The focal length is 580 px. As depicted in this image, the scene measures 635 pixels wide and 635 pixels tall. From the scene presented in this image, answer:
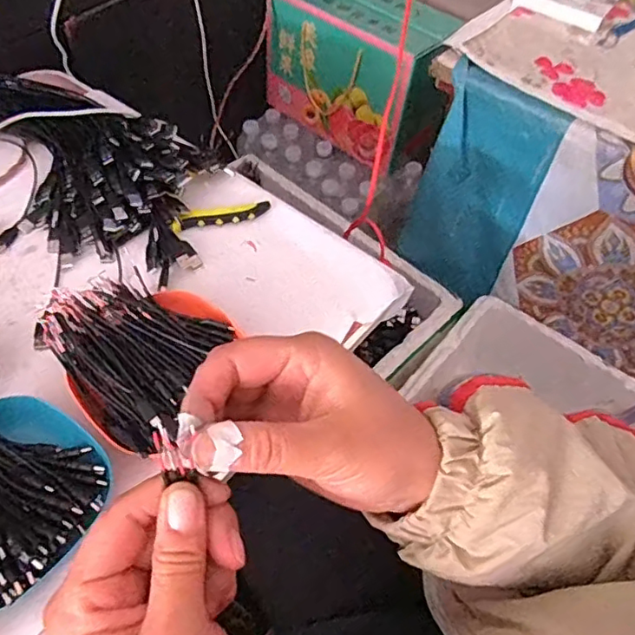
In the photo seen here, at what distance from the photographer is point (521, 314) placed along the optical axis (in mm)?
918

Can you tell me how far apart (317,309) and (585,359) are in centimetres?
52.9

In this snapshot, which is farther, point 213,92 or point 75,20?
point 213,92

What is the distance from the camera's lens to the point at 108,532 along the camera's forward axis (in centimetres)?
22.1

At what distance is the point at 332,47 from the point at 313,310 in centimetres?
63.9

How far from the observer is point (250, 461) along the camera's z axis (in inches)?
9.11

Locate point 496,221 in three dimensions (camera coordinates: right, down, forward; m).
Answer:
(0.266, -0.143, 0.882)

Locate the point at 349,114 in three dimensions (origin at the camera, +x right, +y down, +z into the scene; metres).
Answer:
(0.057, -0.370, 1.070)

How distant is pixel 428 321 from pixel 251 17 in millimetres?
623

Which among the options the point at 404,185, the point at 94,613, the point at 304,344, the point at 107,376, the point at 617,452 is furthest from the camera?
the point at 404,185

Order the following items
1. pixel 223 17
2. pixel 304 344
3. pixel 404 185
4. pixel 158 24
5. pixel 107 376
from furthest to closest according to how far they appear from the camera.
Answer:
pixel 404 185 > pixel 223 17 > pixel 158 24 > pixel 107 376 > pixel 304 344

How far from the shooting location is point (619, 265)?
79.5 cm

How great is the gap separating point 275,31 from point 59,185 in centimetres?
64.3

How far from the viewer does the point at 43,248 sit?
1.861 feet

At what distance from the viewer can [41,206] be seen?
594 millimetres

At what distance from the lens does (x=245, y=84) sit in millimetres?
1141

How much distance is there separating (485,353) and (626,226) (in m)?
0.26

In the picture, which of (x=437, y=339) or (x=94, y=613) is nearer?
(x=94, y=613)

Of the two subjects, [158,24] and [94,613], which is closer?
[94,613]

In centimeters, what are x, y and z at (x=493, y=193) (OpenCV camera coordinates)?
(25.3, -18.0, 85.4)

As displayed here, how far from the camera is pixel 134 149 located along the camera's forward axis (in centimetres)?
59.4

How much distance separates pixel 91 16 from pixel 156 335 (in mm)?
565

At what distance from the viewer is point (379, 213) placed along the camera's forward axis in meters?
1.14
